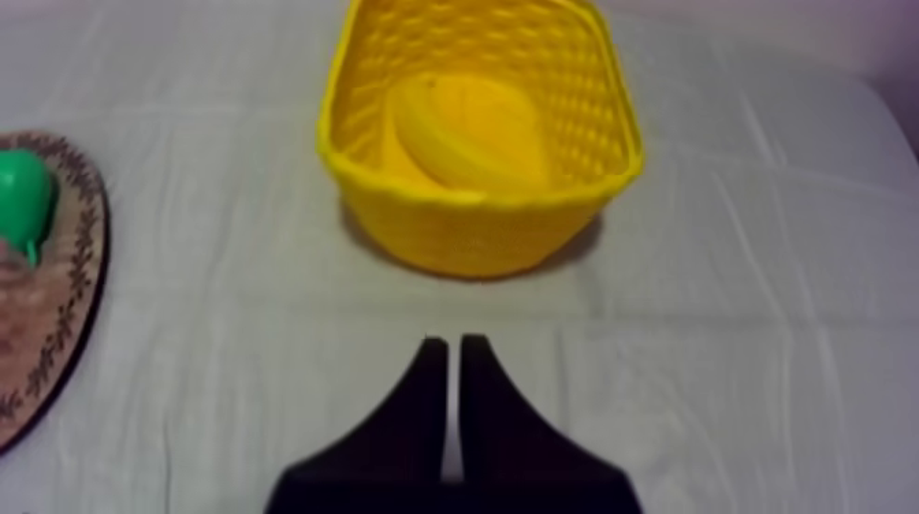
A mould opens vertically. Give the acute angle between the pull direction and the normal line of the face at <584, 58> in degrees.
Approximately 77°

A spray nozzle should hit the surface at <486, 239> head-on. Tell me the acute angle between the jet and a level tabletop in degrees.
Approximately 8°

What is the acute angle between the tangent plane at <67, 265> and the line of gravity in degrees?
Approximately 81°

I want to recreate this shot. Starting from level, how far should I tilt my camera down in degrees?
Approximately 61°

